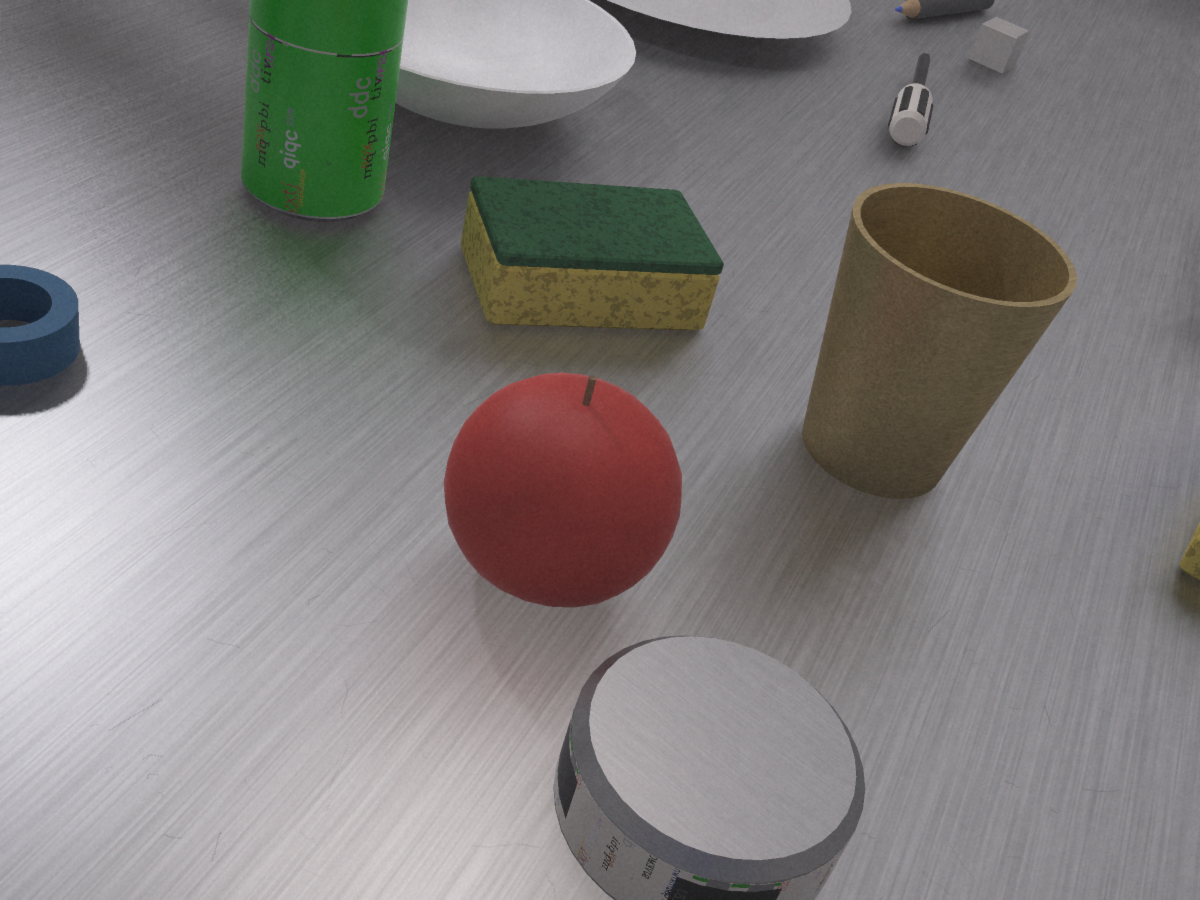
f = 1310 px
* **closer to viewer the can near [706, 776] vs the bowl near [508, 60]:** the can
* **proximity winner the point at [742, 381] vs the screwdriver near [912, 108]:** the point at [742, 381]
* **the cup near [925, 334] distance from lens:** 47.0 cm
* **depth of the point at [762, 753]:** 36.4 cm
